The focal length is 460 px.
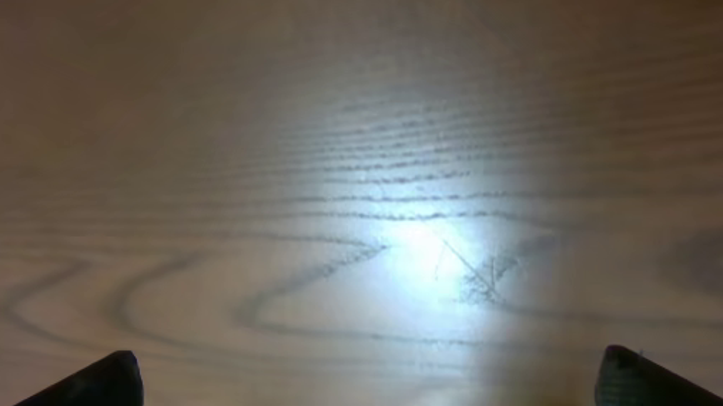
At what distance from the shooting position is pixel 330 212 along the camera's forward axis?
0.23 m

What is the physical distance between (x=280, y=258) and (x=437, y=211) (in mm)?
91

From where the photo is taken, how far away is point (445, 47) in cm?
18.7

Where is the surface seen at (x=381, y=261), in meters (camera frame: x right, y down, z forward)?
(0.010, 0.030, 0.239)

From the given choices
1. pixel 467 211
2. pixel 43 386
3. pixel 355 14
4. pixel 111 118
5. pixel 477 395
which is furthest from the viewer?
pixel 43 386

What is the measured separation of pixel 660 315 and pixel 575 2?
5.93 inches

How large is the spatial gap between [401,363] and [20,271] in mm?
258

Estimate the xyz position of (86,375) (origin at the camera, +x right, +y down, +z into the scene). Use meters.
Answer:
(-0.048, 0.030, 0.079)

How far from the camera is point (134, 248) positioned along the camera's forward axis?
0.898 ft

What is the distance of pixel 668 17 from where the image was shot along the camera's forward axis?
16.5cm

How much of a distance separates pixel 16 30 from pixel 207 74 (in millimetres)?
100

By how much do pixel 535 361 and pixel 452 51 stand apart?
167mm

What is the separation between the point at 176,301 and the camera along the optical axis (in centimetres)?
28.6

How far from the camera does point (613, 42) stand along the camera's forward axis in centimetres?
17.3

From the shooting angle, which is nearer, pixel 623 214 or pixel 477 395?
pixel 623 214

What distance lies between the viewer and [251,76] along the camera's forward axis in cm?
21.0

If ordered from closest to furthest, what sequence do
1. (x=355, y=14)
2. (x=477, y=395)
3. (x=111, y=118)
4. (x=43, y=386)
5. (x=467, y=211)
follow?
1. (x=355, y=14)
2. (x=467, y=211)
3. (x=111, y=118)
4. (x=477, y=395)
5. (x=43, y=386)

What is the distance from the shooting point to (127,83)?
0.23 meters

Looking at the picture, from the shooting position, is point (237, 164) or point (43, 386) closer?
point (237, 164)

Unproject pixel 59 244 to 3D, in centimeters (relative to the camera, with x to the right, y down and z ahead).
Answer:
(-18.8, 2.6, 28.7)

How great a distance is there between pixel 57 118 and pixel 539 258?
256 mm

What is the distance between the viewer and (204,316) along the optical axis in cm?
28.7

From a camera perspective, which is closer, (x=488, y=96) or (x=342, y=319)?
(x=488, y=96)
